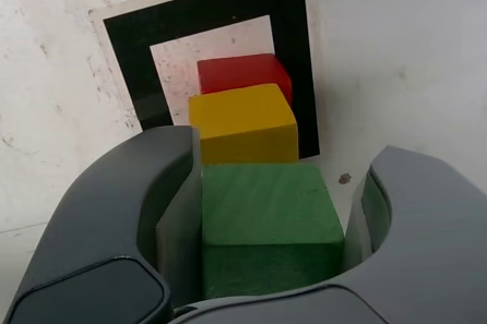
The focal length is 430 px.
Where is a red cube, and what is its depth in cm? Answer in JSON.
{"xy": [250, 70], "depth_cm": 20.9}
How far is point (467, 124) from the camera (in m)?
0.251
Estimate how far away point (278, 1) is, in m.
0.207
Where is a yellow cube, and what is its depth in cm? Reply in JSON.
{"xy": [236, 138], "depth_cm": 16.4}
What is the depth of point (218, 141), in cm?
16.4
